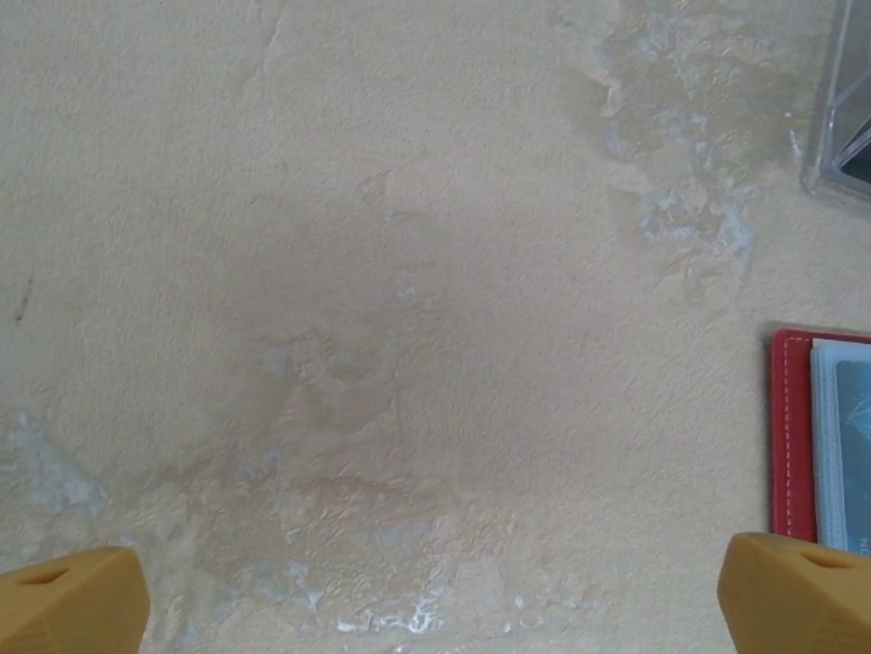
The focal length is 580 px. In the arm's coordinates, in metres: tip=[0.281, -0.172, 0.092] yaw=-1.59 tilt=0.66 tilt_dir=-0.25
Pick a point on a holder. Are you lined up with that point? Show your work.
Holder: at (792, 432)
Where the gripper would land, going straight down: (380, 520)
Gap right in the image ≈ 0.131 m
Gap up in the image ≈ 0.027 m
Image right, in the arm's axes = (cos(yaw), sin(yaw)) = (cos(-1.59), sin(-1.59)) = (-0.019, -1.000)
Image up, in the arm's axes = (-sin(yaw), cos(yaw)) = (1.000, -0.019)
Move = gap right · image right + gap up · image up = 0.131 · (-0.019, -1.000) + 0.027 · (1.000, -0.019) = (0.025, -0.132) m
Target = tip + move = (0.281, -0.172) + (0.025, -0.132) = (0.306, -0.304) m
Length of the move = √(0.025² + (-0.132)²) = 0.134 m
Lined up (within 0.02 m)? 0.134 ≥ 0.02, so no
